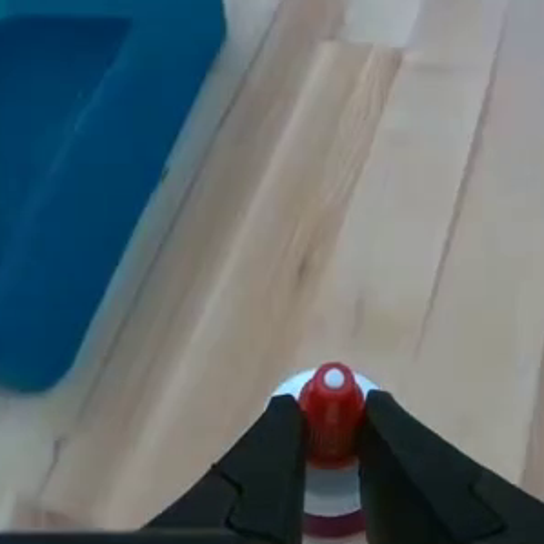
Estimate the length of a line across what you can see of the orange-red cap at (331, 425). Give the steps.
Physical size ≈ 1.9 cm
Endpoints: (331, 362), (331, 466)
Size in the image = 466 - 362 = 104 px
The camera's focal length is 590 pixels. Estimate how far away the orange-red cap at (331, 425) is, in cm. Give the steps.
Distance from the camera = focal length * physical size / size in the image = 590 * 1.9 / 104 = 10.8 cm
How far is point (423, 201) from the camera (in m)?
0.248
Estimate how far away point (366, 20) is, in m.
0.303
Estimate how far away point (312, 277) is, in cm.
24.2
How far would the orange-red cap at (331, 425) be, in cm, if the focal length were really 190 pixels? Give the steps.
Distance from the camera = focal length * physical size / size in the image = 190 * 1.9 / 104 = 3.5 cm
